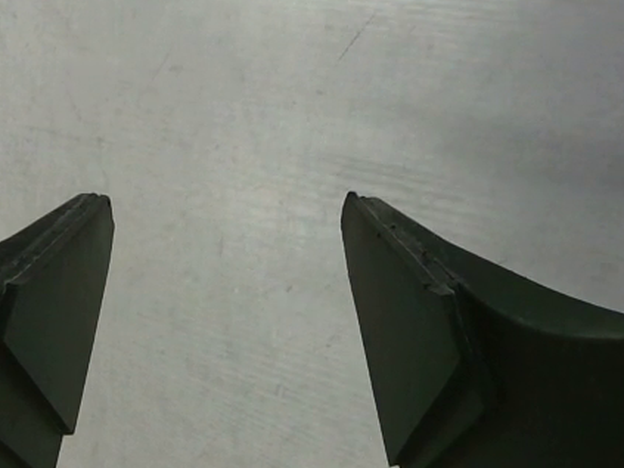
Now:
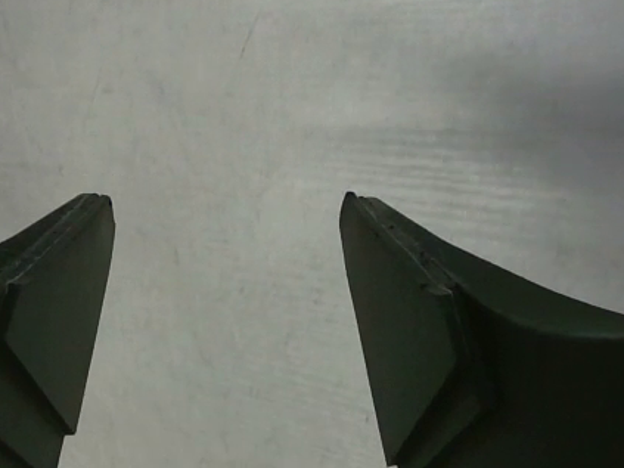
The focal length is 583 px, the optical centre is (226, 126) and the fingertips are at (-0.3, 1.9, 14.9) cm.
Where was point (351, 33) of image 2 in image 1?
[469, 53]
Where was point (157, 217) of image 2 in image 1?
[206, 205]
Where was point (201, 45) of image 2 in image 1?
[298, 38]
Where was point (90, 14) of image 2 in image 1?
out of view
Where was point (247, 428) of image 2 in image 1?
[263, 426]
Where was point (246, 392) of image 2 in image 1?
[271, 390]
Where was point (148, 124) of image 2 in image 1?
[217, 109]
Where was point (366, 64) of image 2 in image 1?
[478, 85]
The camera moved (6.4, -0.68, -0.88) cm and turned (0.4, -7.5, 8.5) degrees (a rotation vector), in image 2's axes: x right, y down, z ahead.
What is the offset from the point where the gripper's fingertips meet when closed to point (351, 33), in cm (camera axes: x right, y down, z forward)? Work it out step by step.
Same point in image 1: (469, 53)
Lens distortion: small
With the camera's turn undone = (469, 53) rotated by (-0.4, 7.5, -8.5) degrees = (549, 9)
Parallax in x = 549 - 351 = 198 px
Pixels from centre = 549 - 226 = 323 px
Depth = (focal length * move right - pixels from centre * move ahead) / parallax = (583 * 6.4 - 323 * (-0.88)) / 198 = (3731.2 - (-284.24)) / 198 = 4015.44 / 198 = 20.3 cm
Right of the camera = (x - centre x) * depth / focal length = (351 - 226) * 20.3 / 583 = 4.4 cm
Down from the camera = (y - centre y) * depth / focal length = (33 - 126) * 20.3 / 583 = -3.2 cm
From the fingertips = (right, down, depth) - fingertips = (4.4, -3.2, 20.3) - (-0.3, 1.9, 14.9) = (4.7, -5.1, 5.4) cm
Would closing now pinch that exact spot? no
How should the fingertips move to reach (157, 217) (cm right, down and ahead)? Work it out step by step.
Same point in image 1: (206, 205)
Lens distortion: small
With the camera's turn undone = (206, 205) rotated by (-0.4, 7.5, -8.5) degrees = (295, 206)
Parallax in x = 295 - 157 = 138 px
Pixels from centre = 295 - 226 = 69 px
Depth = (focal length * move right - pixels from centre * move ahead) / parallax = (583 * 6.4 - 69 * (-0.88)) / 138 = (3731.2 - (-60.72)) / 138 = 3791.92 / 138 = 27.5 cm
Right of the camera = (x - centre x) * depth / focal length = (157 - 226) * 27.5 / 583 = -3.3 cm
Down from the camera = (y - centre y) * depth / focal length = (217 - 126) * 27.5 / 583 = 4.3 cm
From the fingertips = (right, down, depth) - fingertips = (-3.3, 4.3, 27.5) - (-0.3, 1.9, 14.9) = (-3.0, 2.4, 12.6) cm
Would closing now pinch that exact spot? no
